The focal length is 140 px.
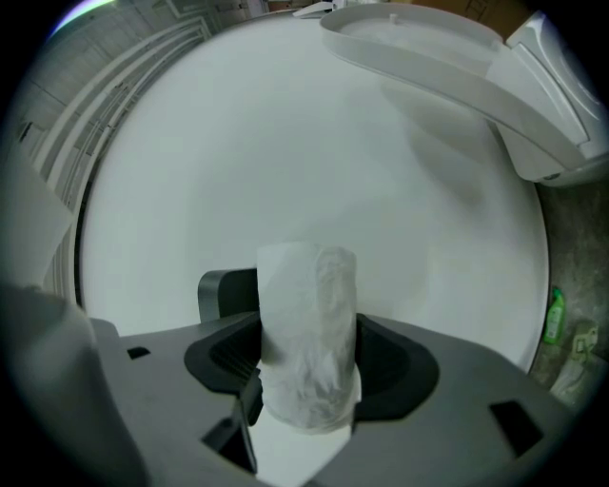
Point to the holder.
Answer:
(223, 291)

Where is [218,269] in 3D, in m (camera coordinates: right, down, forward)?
(-0.138, 0.044, 0.206)

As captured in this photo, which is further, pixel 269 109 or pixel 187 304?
pixel 269 109

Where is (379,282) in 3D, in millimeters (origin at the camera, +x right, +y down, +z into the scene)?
(106, 58, 191)

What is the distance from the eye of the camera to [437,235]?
0.189 meters

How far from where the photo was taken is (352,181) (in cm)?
21.0

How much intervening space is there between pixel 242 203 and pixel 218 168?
0.100m

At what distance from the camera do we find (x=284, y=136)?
0.762ft

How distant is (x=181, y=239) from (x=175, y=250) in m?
0.026

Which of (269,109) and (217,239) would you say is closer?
(217,239)

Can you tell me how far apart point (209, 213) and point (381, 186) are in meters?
0.289

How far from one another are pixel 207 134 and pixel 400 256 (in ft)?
1.534

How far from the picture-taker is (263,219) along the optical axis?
0.692 feet

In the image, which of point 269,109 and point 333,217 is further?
point 269,109

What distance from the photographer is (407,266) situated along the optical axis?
189 mm

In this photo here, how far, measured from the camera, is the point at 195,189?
0.753 ft

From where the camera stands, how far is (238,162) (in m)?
0.230

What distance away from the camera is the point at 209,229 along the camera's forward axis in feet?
0.707

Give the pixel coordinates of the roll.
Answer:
[308,332]
